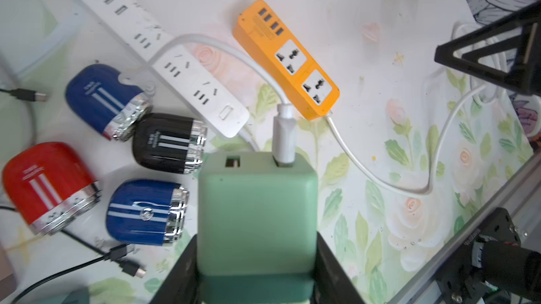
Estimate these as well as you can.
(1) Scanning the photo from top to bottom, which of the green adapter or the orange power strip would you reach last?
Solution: The green adapter.
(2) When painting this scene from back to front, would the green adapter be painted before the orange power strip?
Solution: No.
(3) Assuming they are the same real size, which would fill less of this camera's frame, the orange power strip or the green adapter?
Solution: The orange power strip.
